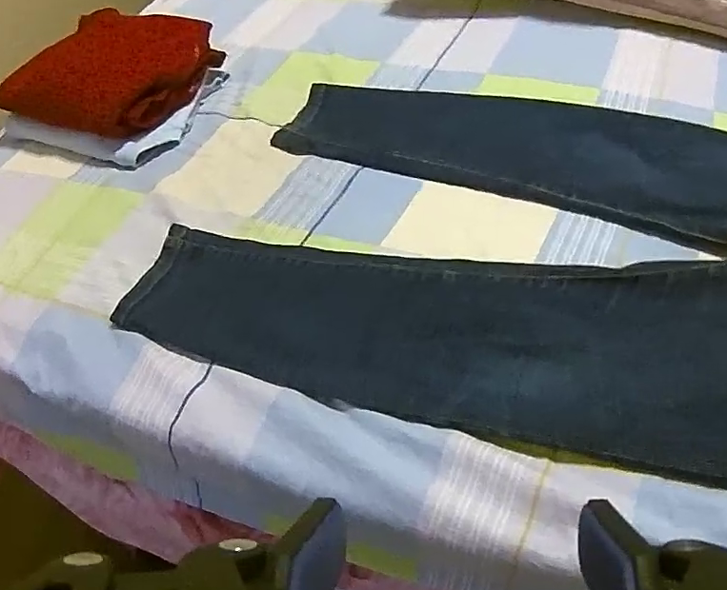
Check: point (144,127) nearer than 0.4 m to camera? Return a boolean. False
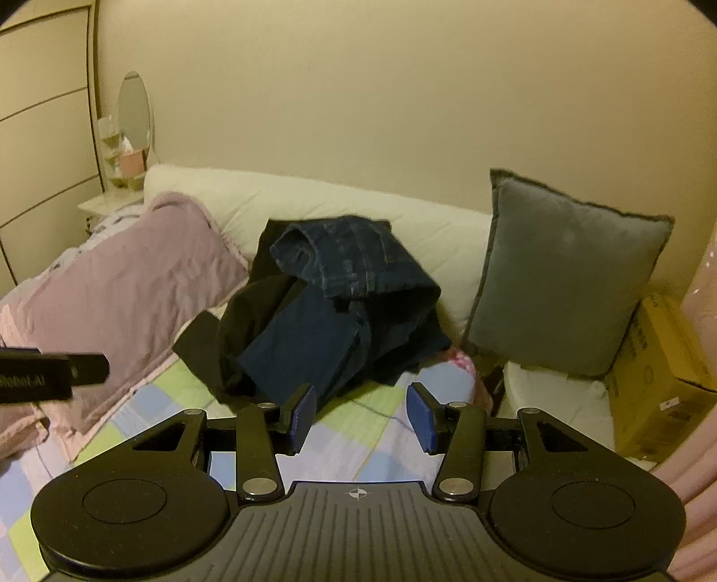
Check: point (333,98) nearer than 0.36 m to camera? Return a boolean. False
